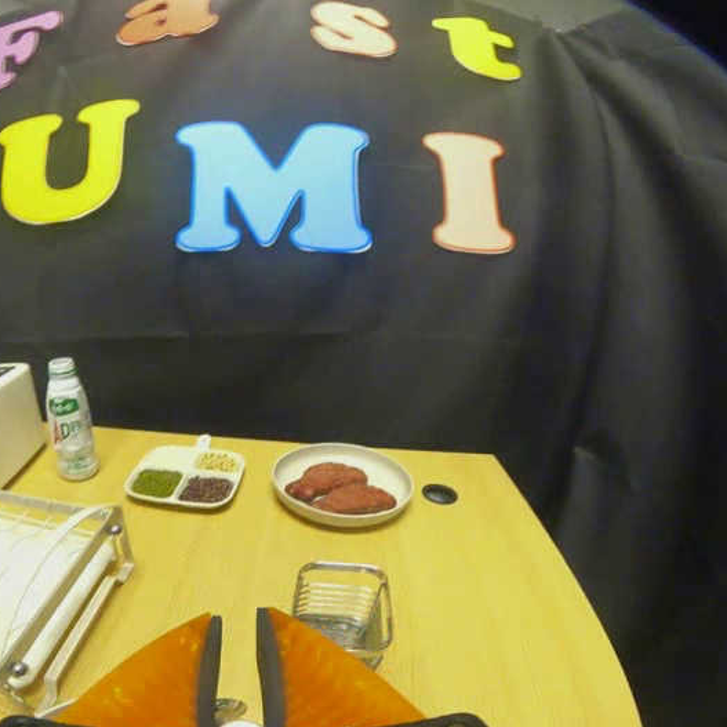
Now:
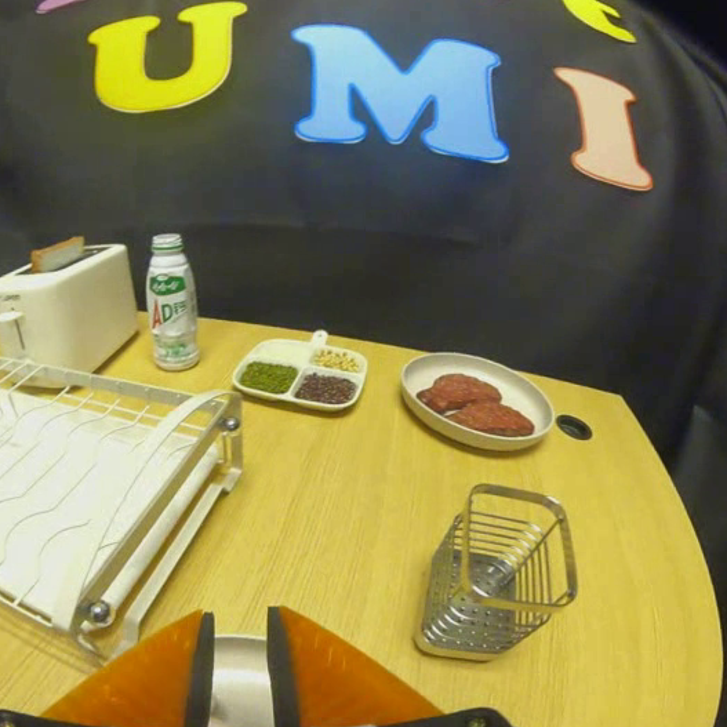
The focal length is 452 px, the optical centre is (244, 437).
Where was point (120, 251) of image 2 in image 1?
[24, 371]
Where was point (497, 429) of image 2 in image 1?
[359, 508]
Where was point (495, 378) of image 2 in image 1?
[362, 461]
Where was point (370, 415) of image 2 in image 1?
[245, 509]
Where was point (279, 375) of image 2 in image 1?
[165, 481]
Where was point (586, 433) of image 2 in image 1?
[452, 498]
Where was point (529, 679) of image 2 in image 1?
hidden
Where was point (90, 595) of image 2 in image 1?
[12, 657]
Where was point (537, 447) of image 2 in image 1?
[399, 518]
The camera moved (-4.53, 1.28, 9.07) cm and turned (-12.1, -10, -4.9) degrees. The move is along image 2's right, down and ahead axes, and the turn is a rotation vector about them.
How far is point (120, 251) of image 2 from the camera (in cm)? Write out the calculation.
Match in image 1: (24, 371)
Lens distortion: too large to triangulate
Depth by eye ≈ 58.5 cm
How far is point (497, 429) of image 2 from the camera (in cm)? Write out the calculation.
Match in image 1: (359, 508)
Lens distortion: too large to triangulate
Depth by eye ≈ 46.8 cm
